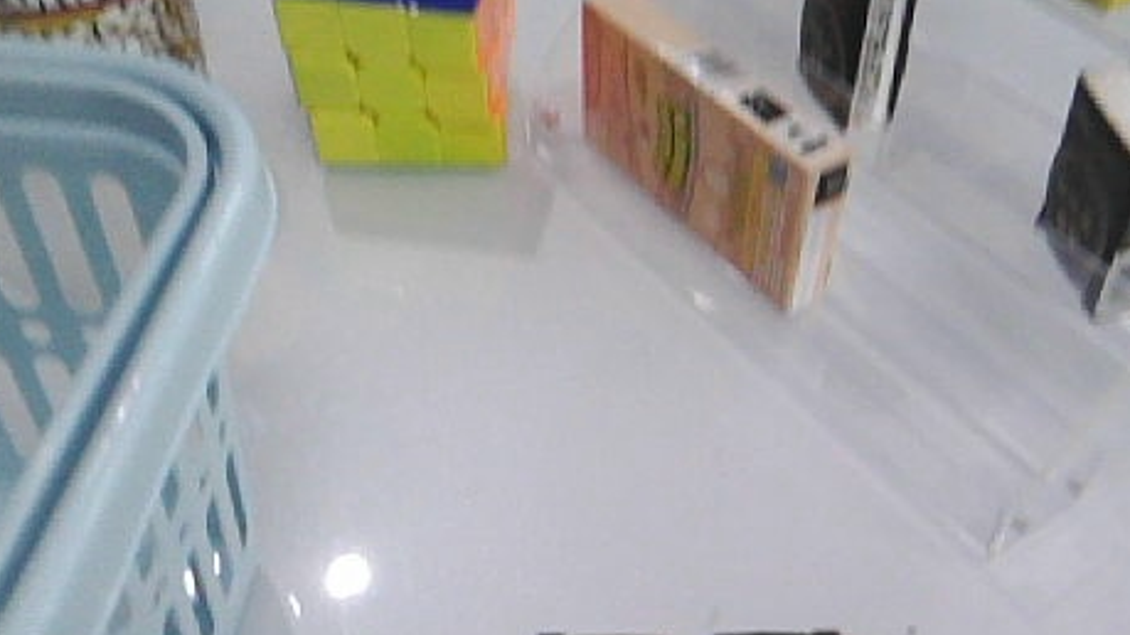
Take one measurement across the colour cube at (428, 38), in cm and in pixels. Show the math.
Actual size ≈ 10.4 cm
Edges: (280, 33), (511, 42)
Apparent size = √((511 - 280)² + (42 - 33)²) = 231 px
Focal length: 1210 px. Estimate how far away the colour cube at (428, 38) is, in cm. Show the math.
Depth = focal length × actual size / apparent size = 1210 × 10.4 / 231 = 54.5 cm
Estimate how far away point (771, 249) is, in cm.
51.1
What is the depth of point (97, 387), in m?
0.248
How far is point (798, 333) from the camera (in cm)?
52.8
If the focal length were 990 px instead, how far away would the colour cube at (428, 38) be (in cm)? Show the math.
Depth = focal length × actual size / apparent size = 990 × 10.4 / 231 = 44.6 cm
